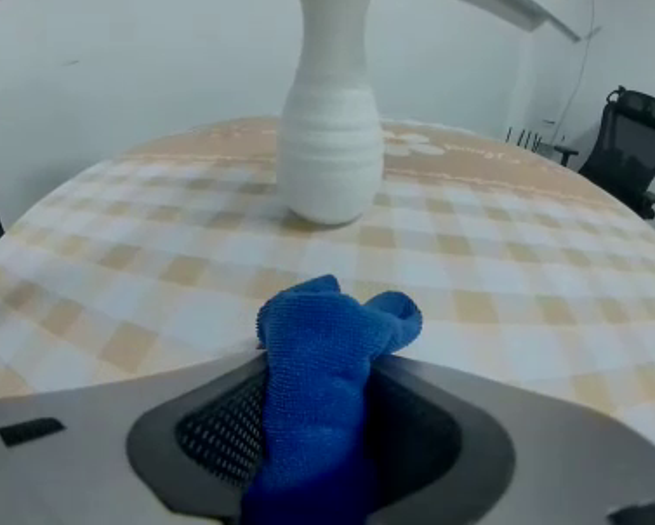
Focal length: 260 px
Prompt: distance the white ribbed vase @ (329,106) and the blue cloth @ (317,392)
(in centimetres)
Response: 17.7 centimetres

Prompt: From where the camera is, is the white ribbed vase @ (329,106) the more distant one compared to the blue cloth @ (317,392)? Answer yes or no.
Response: yes

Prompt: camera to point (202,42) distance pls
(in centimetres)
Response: 68.8 centimetres

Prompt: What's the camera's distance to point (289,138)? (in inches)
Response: 7.4 inches

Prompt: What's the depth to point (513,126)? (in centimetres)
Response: 155.8 centimetres

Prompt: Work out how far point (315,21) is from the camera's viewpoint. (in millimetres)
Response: 136 millimetres

